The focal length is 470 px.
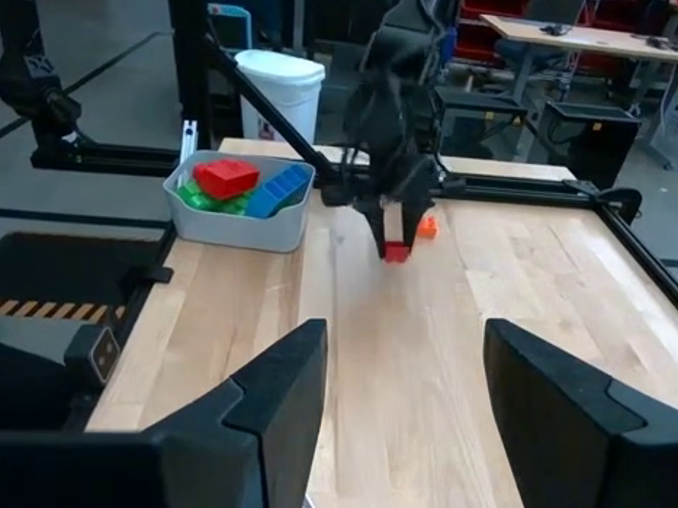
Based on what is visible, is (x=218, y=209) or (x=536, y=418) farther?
(x=218, y=209)

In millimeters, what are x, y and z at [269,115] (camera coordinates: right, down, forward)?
(-112, -226, 773)

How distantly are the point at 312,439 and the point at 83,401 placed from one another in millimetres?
454

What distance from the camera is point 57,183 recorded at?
8.018ft

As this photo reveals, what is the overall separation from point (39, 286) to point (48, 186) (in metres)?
0.854

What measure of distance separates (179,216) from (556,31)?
3284mm

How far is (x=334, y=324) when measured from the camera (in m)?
0.571

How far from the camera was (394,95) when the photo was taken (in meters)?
0.498

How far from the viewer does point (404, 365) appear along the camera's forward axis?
0.525 m

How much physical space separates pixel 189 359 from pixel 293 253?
0.224m

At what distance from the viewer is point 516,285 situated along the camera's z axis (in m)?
0.657

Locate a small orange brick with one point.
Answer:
[426,224]

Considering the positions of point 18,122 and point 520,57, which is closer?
point 18,122

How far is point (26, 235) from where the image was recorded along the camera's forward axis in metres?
2.025

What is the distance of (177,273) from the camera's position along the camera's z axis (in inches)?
24.55

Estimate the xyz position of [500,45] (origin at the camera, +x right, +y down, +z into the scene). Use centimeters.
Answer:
(122.5, -157.9, 350.3)

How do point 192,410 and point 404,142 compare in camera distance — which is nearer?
point 192,410

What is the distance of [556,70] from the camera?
3614 mm
